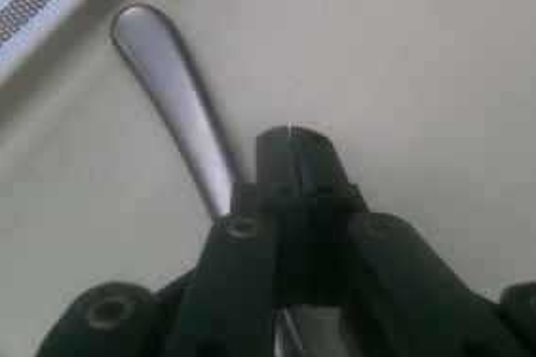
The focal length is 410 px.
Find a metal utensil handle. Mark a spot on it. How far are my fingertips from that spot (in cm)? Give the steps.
Where the fingertips would meet: pixel (286, 160), depth ≈ 11.2 cm
Metal utensil handle: pixel (173, 105), depth ≈ 11.7 cm
Forward = object depth - fingertip depth = 11.7 - 11.2 = 0.5 cm
Right of the fingertips ≈ -3.1 cm
Down from the fingertips ≈ -1.5 cm
Total distance = √(forward² + right² + down²) = √(0.5² + (-3.1)² + (-1.5)²) = 3.5 cm
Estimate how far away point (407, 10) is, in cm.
12.2
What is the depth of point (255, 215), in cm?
7.3
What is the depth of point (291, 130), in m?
0.113
